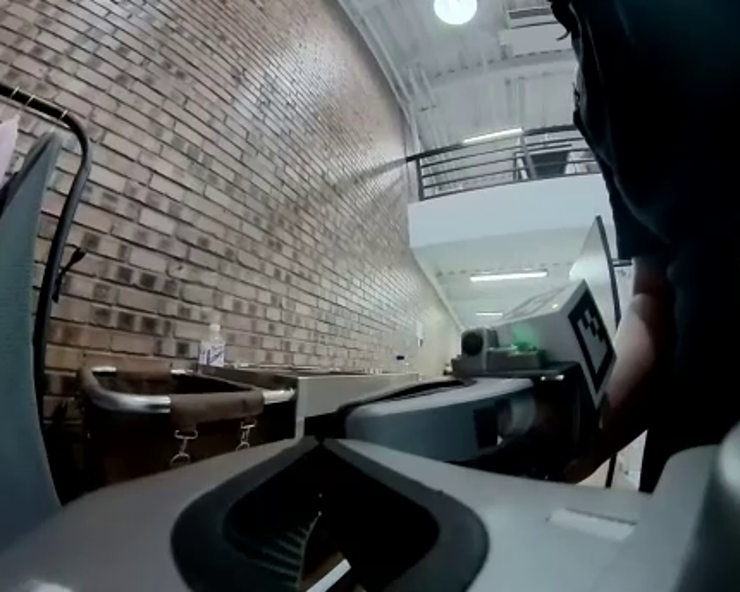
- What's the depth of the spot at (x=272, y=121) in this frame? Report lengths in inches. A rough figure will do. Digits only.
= 44
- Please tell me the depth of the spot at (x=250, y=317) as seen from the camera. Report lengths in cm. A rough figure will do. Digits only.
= 91
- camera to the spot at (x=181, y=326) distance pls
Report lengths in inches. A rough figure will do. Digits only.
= 25
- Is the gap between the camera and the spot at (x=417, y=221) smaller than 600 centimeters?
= Yes.
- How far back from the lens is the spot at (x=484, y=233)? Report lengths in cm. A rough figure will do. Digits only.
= 286
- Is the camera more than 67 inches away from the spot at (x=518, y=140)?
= Yes.
